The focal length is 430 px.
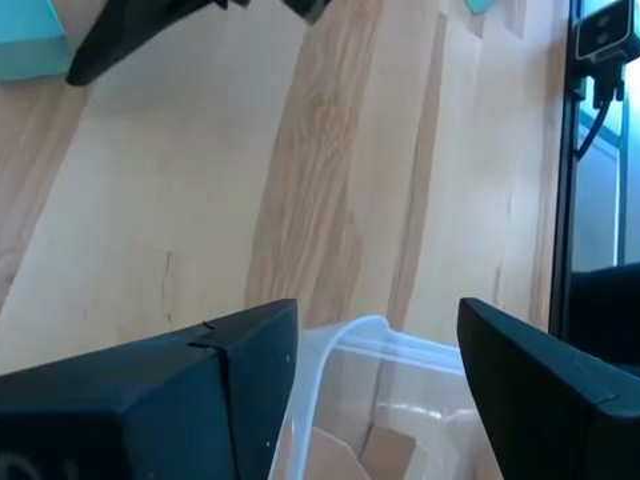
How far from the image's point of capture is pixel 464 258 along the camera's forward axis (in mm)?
287

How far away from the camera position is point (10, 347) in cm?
17.5

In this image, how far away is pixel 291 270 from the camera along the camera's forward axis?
0.759 feet

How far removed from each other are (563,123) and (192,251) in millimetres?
325

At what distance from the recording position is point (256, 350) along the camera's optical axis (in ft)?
0.25

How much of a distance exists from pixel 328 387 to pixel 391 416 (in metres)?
0.04

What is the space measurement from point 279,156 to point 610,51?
0.986 feet

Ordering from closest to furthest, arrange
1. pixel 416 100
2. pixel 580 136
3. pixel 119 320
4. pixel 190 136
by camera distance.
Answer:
pixel 119 320, pixel 190 136, pixel 416 100, pixel 580 136

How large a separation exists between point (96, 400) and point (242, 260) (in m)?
0.18

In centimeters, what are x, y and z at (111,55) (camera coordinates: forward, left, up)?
(17.8, 8.4, 7.5)

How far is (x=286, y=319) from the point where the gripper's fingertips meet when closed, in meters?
0.03

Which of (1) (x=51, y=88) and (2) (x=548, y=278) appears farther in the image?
(2) (x=548, y=278)

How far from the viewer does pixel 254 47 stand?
9.53 inches

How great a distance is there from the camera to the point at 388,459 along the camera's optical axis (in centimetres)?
23.8

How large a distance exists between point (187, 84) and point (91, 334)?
0.419 feet

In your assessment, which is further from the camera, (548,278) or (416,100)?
(548,278)

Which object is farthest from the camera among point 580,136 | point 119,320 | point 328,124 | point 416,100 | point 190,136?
point 580,136

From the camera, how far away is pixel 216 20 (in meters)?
0.23

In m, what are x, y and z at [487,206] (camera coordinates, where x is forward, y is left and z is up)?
(0.303, -0.119, 0.024)

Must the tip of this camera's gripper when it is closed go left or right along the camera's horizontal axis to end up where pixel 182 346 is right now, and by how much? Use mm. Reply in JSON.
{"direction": "left", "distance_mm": 36}

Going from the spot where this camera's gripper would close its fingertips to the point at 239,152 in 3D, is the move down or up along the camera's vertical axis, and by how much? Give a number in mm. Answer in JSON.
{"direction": "up", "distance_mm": 66}

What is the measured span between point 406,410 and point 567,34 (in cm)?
36.2

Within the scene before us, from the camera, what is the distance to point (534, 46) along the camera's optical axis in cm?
35.7

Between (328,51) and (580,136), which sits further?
(580,136)

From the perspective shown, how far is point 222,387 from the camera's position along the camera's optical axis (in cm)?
6.2

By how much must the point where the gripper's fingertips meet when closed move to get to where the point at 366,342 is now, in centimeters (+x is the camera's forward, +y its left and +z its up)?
(13.5, -1.1, -3.8)

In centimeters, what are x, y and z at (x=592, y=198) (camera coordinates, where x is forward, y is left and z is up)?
(36.1, -23.6, 3.6)
